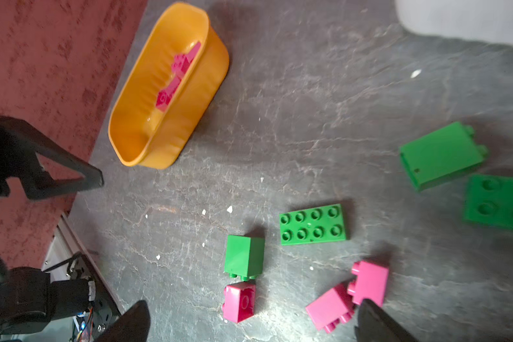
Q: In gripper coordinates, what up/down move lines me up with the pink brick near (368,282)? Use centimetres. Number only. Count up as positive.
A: -5
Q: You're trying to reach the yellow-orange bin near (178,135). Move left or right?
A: left
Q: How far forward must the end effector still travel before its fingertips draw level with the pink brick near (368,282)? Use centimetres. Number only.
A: 6
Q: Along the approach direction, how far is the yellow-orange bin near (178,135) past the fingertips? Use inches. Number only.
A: 11
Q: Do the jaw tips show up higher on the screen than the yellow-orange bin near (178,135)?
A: no
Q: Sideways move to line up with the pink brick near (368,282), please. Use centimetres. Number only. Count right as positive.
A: 9
